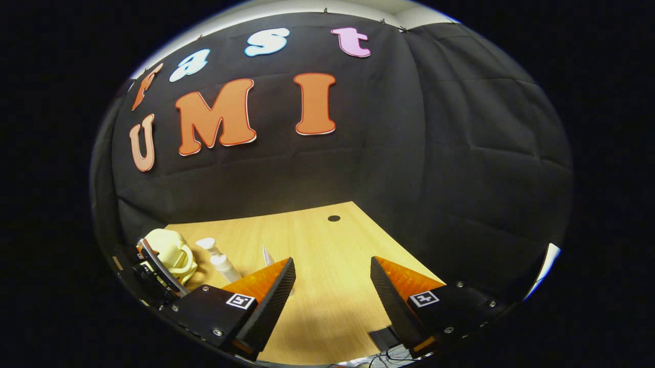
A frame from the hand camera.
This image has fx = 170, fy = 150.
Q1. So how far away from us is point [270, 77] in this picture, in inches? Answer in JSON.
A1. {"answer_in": 18.3}

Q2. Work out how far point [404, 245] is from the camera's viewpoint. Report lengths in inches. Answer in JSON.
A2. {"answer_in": 33.0}

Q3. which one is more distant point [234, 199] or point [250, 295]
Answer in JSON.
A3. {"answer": "point [234, 199]"}

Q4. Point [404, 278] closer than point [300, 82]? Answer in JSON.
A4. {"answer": true}

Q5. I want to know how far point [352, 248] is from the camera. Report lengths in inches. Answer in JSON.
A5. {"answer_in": 18.3}

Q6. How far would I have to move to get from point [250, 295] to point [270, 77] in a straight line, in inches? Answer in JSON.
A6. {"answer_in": 27.8}

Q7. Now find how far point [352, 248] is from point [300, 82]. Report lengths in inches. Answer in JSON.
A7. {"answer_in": 27.8}

